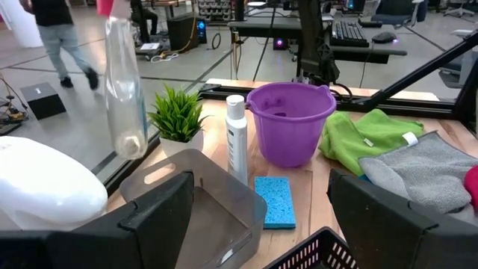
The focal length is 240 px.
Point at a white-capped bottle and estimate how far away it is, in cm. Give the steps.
Location: (236, 122)
Opposite edges: (228, 140), (247, 140)
Size in pixels = 247 - 228 = 19 px
Physical size ≈ 2.9 cm
Distance from the camera = focal length * physical size / size in pixels = 240 * 2.9 / 19 = 36.6 cm
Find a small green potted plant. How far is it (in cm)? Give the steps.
Location: (176, 120)
Opposite edges: (152, 122), (200, 114)
Size in pixels = sqrt((200 - 152)^2 + (122 - 114)^2) = 49 px
Physical size ≈ 9.2 cm
Distance from the camera = focal length * physical size / size in pixels = 240 * 9.2 / 49 = 45.1 cm
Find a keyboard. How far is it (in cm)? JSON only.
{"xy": [347, 33], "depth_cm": 110.9}
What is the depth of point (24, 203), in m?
0.105
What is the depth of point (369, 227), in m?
0.079
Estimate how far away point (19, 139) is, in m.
0.124
